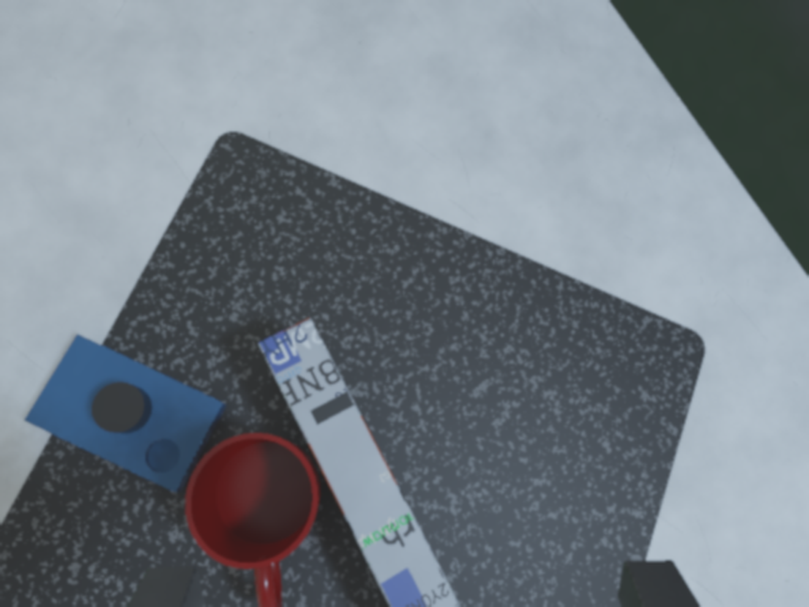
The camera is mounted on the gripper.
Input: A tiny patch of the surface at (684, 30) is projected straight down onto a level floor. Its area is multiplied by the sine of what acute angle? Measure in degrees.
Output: ~0 deg
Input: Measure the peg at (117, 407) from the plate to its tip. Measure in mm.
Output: ~19 mm
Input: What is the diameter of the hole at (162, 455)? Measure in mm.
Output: ~22 mm
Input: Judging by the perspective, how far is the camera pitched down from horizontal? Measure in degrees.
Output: ~75 deg
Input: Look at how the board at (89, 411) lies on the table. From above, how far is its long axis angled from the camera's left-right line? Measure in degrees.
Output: ~25 deg
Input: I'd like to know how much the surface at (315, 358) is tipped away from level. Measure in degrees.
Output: ~0 deg
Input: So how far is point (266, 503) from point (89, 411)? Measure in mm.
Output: ~132 mm
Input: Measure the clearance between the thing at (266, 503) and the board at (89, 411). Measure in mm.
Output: ~16 mm
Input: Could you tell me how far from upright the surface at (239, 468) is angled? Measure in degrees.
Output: ~90 deg
